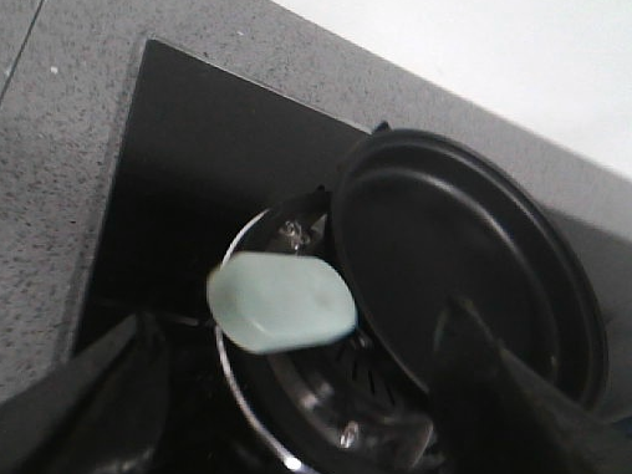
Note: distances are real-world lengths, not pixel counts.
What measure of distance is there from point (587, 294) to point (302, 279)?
195 mm

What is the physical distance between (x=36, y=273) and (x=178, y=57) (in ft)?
0.593

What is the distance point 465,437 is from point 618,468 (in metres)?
0.032

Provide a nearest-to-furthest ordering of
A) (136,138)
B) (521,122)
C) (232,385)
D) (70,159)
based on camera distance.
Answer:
(232,385), (70,159), (136,138), (521,122)

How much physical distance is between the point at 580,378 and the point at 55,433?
279mm

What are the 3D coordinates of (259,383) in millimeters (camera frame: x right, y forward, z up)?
(-26, 286, -68)

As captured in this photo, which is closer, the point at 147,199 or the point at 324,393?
the point at 324,393

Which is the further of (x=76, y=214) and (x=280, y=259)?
(x=76, y=214)

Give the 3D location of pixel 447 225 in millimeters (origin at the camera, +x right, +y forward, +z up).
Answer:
(73, 340, 6)

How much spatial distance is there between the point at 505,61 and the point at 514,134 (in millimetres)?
81

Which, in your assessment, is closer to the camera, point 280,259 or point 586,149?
point 280,259

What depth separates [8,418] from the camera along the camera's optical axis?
0.075m

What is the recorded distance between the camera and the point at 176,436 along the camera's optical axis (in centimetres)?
27.0

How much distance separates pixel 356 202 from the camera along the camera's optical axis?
0.991 feet

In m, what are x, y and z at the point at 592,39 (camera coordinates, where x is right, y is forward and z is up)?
(0.231, 0.510, 0.165)

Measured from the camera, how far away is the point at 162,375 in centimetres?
11.1

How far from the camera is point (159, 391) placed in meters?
0.111

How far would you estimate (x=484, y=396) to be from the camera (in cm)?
9.6

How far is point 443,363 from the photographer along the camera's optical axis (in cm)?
11.3

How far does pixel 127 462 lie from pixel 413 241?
0.236m

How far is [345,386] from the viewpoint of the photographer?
28.9cm

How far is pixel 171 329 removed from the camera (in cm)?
29.5

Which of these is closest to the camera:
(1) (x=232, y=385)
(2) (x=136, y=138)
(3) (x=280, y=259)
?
(3) (x=280, y=259)
